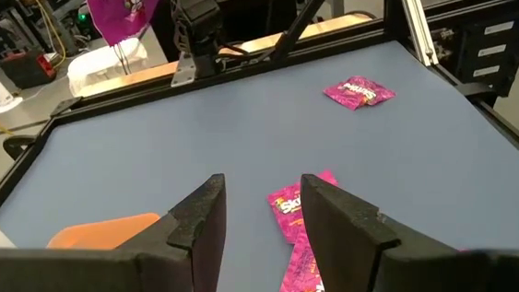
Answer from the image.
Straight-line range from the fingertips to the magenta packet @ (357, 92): 39.6 cm.
